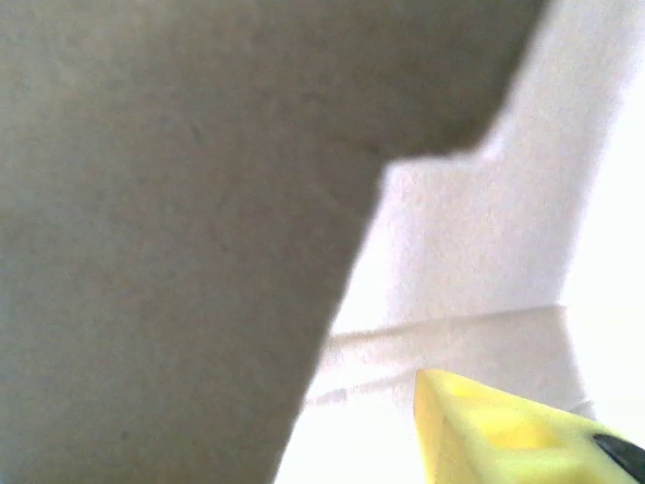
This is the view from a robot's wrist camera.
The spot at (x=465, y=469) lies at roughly 58 millimeters from the camera.
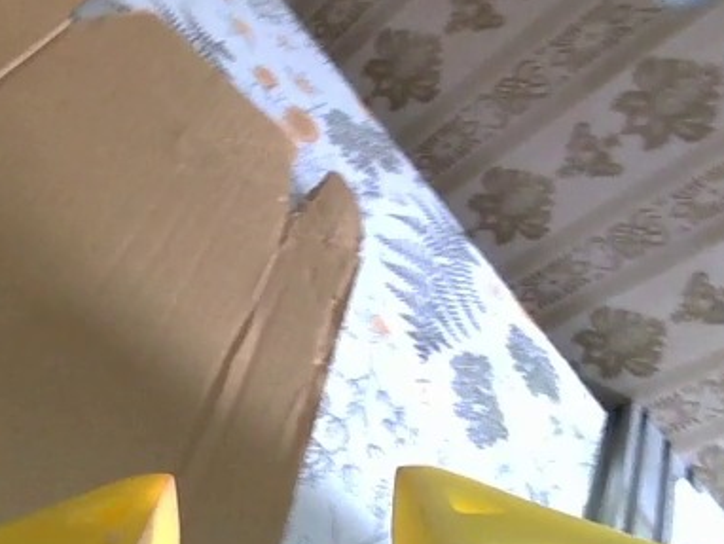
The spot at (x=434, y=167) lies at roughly 620 millimeters from the camera.
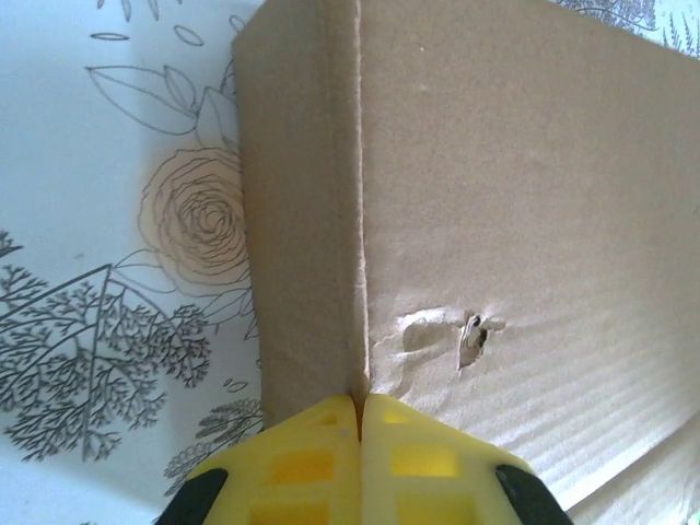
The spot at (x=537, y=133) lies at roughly 122 millimeters from the camera.
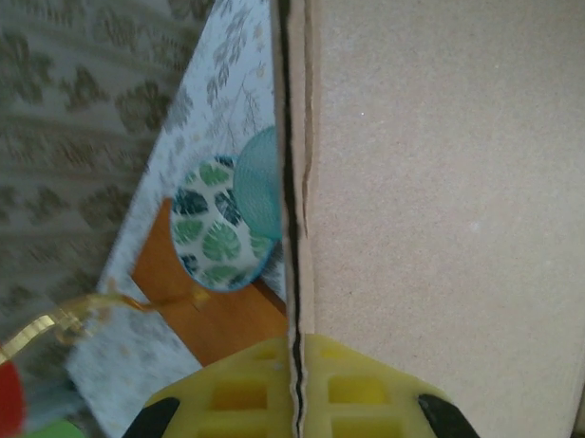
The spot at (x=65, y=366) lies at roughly 591 millimeters from the camera.
